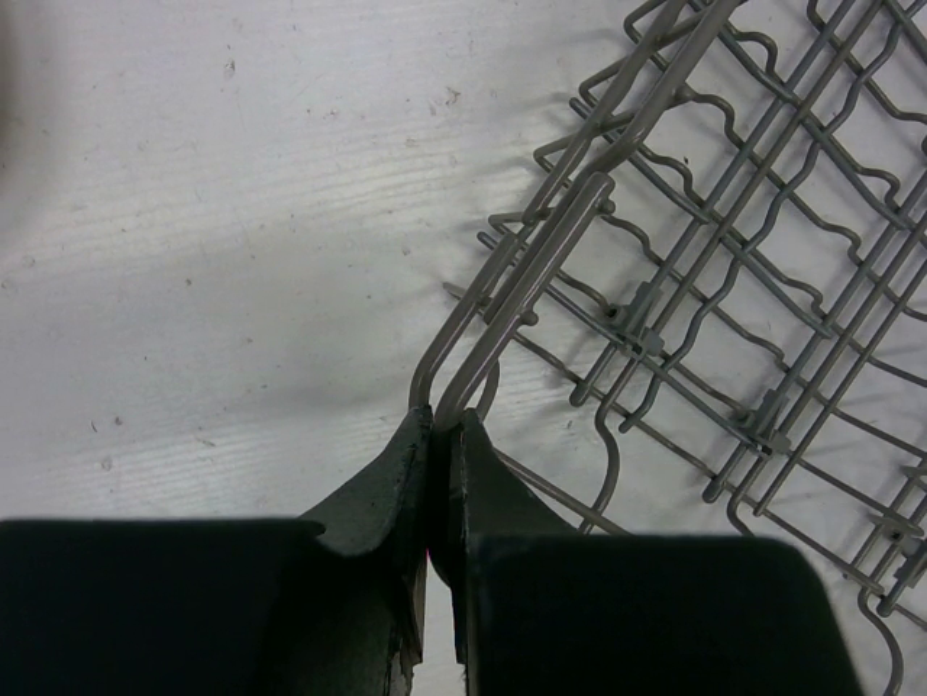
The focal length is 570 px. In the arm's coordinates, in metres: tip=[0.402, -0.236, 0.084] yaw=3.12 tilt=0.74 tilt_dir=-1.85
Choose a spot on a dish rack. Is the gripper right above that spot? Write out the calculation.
Dish rack: pixel (808, 122)
Where the gripper would land: (441, 445)
Gap right in the picture ≈ 0.164 m
Gap up in the picture ≈ 0.108 m
Picture right, in the arm's axes = (cos(yaw), sin(yaw)) = (cos(3.12), sin(3.12)) = (-1.000, 0.022)
Picture up, in the arm's axes = (-sin(yaw), cos(yaw)) = (-0.022, -1.000)
Move = gap right × picture right + gap up × picture up = 0.164 × (-1.000, 0.022) + 0.108 × (-0.022, -1.000) = (-0.166, -0.104) m
Goal = tip + move = (0.402, -0.236) + (-0.166, -0.104) = (0.236, -0.340) m
Distance to move = √((-0.166)² + (-0.104)²) = 0.196 m
Lined up (within 0.02 m)? 0.196 ≥ 0.02, so no
